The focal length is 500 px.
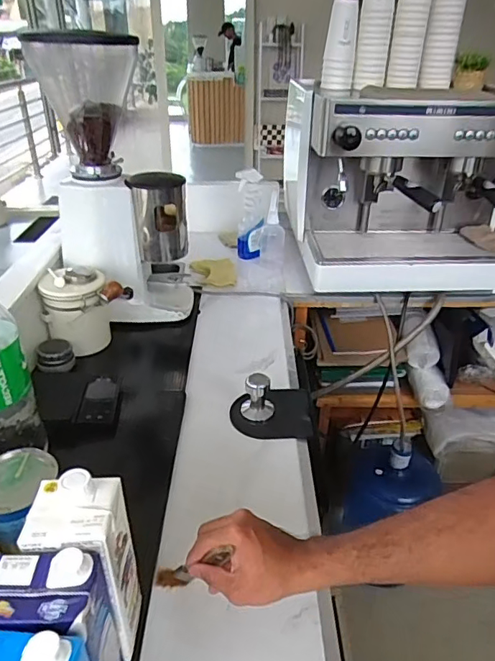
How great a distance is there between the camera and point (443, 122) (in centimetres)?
103.9

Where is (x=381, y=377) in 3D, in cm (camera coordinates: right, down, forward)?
(37.7, 13.1, 140.3)

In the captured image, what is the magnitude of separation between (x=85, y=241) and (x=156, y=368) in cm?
31.8

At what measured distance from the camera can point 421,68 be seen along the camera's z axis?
1.41 metres

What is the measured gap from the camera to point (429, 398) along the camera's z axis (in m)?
1.40

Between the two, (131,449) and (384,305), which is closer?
(384,305)

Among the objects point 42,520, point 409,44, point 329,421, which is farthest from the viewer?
point 329,421

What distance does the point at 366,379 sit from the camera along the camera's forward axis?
1412mm

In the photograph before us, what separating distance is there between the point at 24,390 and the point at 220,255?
2.843 ft

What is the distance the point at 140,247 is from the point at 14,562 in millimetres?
749

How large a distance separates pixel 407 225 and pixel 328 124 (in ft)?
1.28

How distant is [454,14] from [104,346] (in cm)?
123.9

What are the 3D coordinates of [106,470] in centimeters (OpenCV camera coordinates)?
(-37.3, 37.2, 133.9)

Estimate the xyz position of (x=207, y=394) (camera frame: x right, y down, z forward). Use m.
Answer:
(-0.070, 0.113, 0.886)

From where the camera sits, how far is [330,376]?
4.641 feet

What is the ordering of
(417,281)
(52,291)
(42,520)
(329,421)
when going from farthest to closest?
(329,421), (417,281), (52,291), (42,520)

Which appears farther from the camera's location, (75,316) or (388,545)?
(75,316)

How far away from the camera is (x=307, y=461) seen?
2.594 feet

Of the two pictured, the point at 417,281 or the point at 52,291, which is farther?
the point at 417,281

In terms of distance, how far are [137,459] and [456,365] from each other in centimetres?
96.4

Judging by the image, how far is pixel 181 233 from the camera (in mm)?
1054

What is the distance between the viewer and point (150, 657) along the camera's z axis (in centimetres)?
53.7

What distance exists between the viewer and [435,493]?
1.32m
